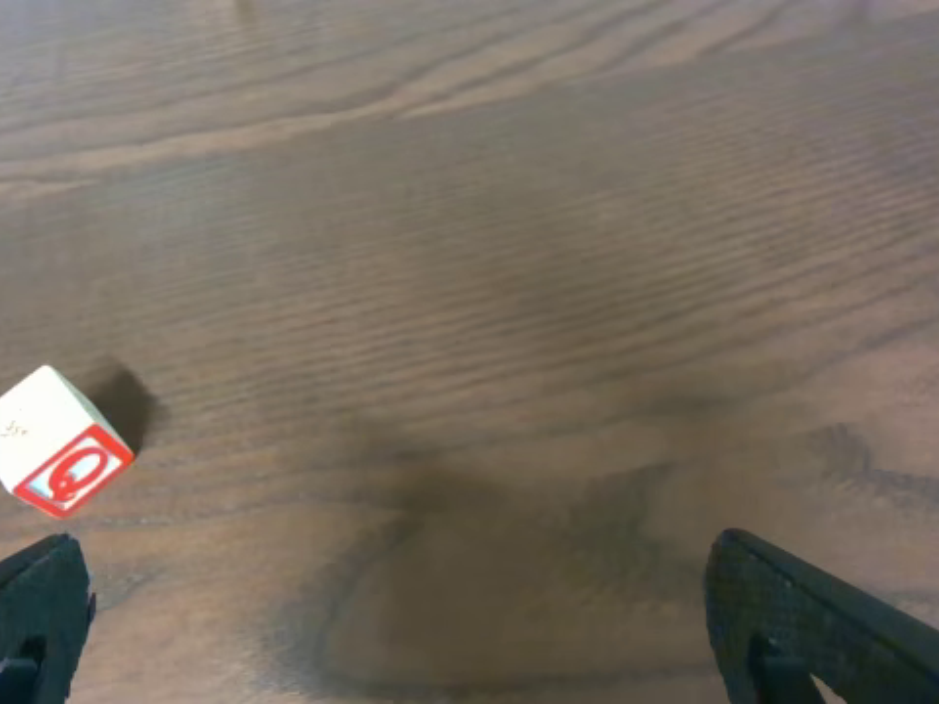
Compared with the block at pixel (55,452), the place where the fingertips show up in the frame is lower.
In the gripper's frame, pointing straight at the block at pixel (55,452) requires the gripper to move down.
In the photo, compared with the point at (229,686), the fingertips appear higher.
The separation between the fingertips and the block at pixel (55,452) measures 13.5 centimetres.
